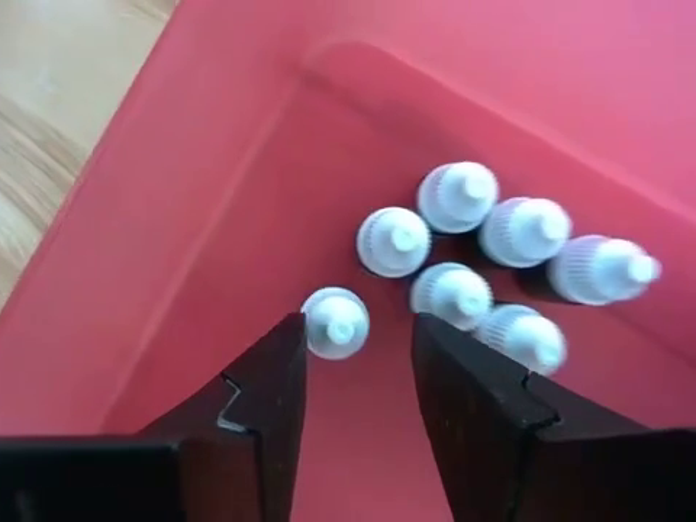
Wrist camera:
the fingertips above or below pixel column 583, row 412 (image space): above
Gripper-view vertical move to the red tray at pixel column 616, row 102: up
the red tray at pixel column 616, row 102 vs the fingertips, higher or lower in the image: higher
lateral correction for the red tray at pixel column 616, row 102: right
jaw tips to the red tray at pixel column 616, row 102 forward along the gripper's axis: 6.6 cm
